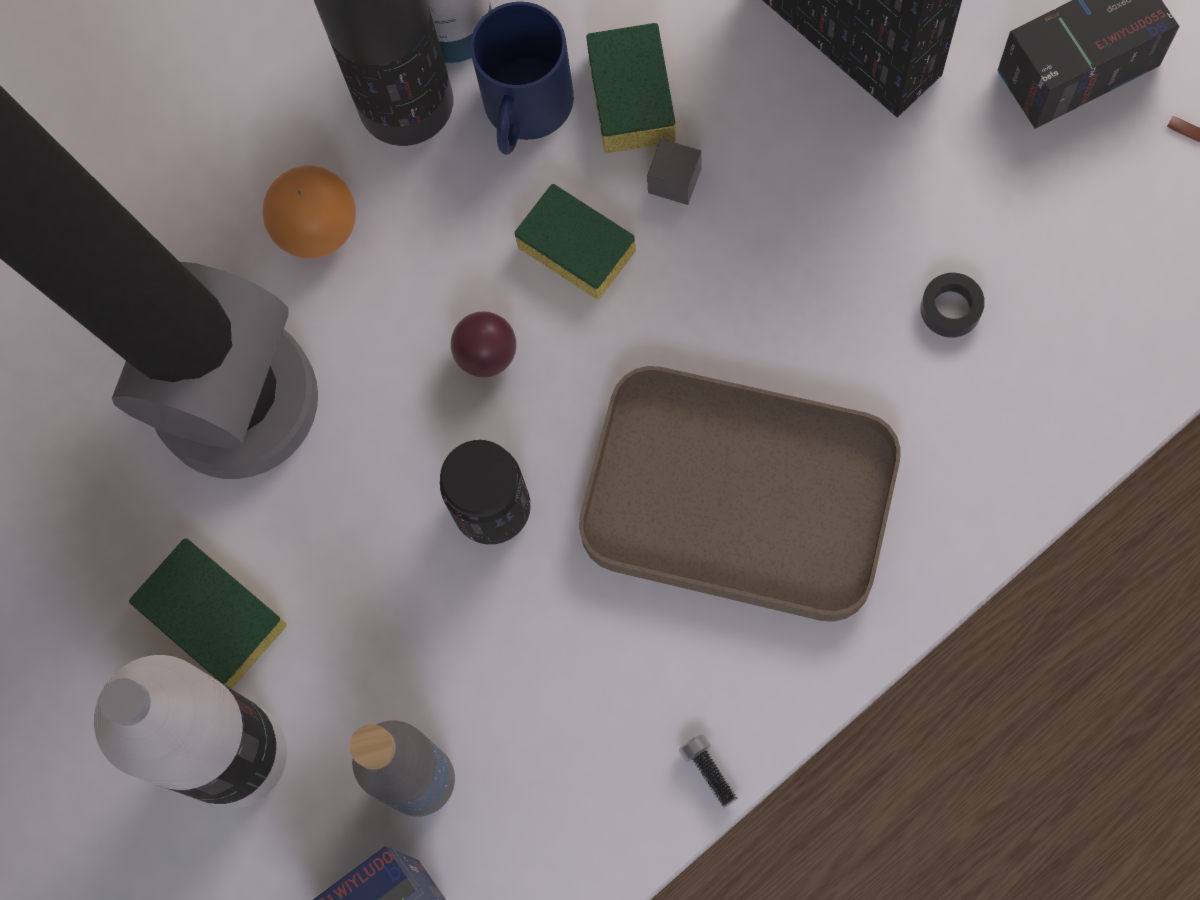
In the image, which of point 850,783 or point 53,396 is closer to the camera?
point 53,396

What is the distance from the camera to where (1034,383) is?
1.591 metres

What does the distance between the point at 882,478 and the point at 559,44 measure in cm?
47.3

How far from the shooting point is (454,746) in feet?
5.026

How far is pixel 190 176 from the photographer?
1.686m

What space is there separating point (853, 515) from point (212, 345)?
0.546m

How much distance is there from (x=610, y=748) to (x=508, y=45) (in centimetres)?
63.0

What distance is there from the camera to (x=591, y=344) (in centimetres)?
162.2

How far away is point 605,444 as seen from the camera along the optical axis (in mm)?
1587

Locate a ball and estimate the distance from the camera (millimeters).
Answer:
(483,344), 1568 millimeters

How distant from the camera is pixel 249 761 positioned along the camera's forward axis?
1425mm

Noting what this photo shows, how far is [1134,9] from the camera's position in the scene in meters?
1.601

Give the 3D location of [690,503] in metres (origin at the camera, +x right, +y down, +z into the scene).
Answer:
(0.077, 0.045, 1.575)

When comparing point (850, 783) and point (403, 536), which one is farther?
point (850, 783)

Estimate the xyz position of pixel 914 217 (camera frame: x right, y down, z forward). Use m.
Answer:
(0.277, -0.205, 1.638)

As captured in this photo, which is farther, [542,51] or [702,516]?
[542,51]

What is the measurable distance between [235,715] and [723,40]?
2.486 ft

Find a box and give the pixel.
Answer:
(1083,53)

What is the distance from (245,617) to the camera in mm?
1538
